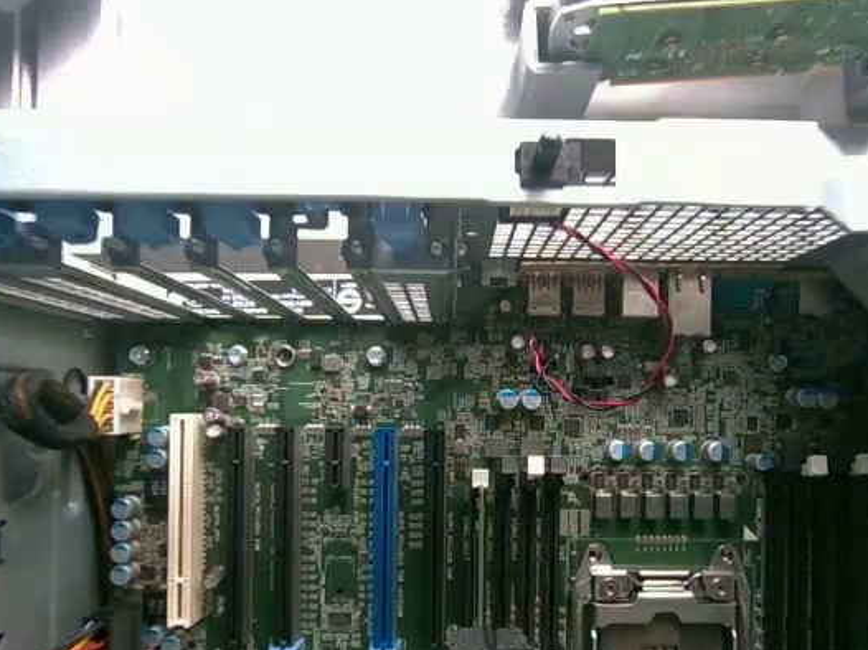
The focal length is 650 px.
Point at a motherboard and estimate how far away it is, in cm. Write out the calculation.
Position in the image: (349, 499)
Opposite edges: (114, 551), (764, 504)
Size in pixels = √((764 − 114)² + (551 − 504)²) = 652 px
Actual size ≈ 27.4 cm
Depth = focal length × actual size ÷ size in pixels = 650 × 27.4 ÷ 652 = 27.3 cm
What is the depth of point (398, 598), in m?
0.28
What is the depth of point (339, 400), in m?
0.28
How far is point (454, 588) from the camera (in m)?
0.28
